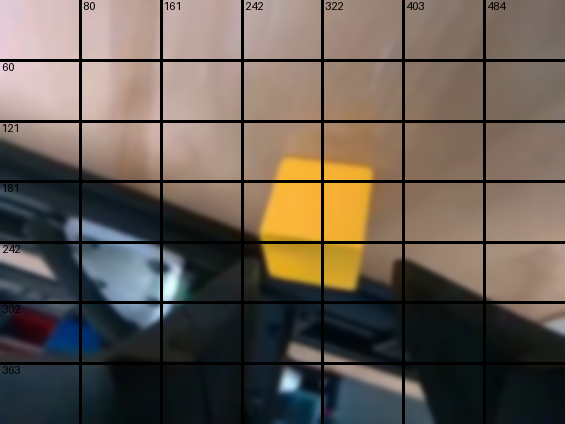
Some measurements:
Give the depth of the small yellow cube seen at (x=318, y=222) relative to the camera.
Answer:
0.106 metres
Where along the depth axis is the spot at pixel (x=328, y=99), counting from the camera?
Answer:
0.100 metres
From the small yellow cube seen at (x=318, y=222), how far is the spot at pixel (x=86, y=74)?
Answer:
0.081 metres
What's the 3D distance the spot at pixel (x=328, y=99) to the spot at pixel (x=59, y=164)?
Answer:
0.117 metres
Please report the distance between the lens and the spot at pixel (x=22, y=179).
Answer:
0.151 metres
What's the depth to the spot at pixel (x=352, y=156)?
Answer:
0.115 metres
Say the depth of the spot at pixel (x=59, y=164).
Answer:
0.155 metres
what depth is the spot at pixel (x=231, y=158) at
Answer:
0.130 metres
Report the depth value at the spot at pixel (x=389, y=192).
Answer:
0.125 metres
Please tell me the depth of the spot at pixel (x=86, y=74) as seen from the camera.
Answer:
0.114 metres
